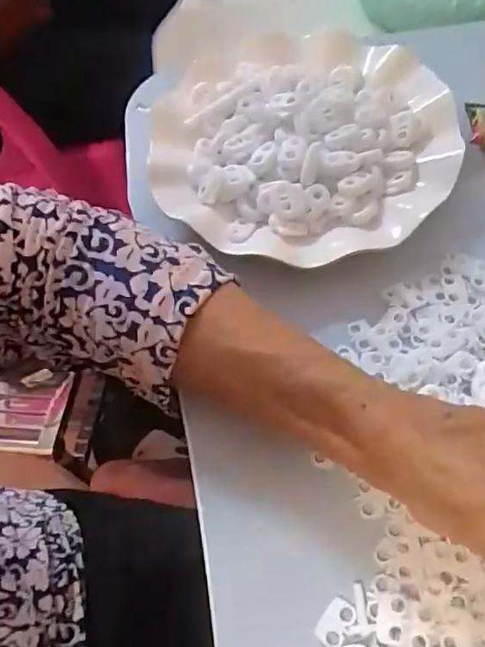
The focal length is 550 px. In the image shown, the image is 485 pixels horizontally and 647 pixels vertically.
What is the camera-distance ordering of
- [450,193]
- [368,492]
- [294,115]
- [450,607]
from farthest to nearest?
1. [294,115]
2. [450,193]
3. [368,492]
4. [450,607]

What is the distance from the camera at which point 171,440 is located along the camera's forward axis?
3.442 ft

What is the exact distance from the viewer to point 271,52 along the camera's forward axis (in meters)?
0.379

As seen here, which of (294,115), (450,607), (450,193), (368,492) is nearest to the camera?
(450,607)

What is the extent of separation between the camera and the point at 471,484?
0.167m

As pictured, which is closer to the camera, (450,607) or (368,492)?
(450,607)

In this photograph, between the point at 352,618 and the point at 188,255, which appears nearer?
the point at 352,618

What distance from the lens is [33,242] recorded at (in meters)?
0.267

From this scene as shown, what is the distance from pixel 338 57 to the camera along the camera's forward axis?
359 mm

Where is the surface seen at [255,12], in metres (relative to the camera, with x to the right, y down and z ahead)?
(0.015, -0.342, 0.598)

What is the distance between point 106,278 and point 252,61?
0.684 ft

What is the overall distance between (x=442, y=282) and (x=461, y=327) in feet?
0.097

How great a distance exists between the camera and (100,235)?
0.270 m

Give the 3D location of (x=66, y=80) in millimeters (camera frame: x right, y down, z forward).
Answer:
(-414, -577, 1325)

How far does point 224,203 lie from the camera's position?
0.323 metres

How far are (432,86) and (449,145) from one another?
48 mm

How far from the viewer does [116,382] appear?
117.0 centimetres

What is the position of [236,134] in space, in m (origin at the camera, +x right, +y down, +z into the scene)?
(-0.004, -0.117, 0.339)

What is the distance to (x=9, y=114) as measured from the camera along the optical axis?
28.91 inches

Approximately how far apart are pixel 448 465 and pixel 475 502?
0.013 m

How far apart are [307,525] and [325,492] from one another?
0.016 metres

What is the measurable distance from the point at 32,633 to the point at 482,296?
12.58 inches

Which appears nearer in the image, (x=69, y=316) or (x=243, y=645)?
(x=243, y=645)
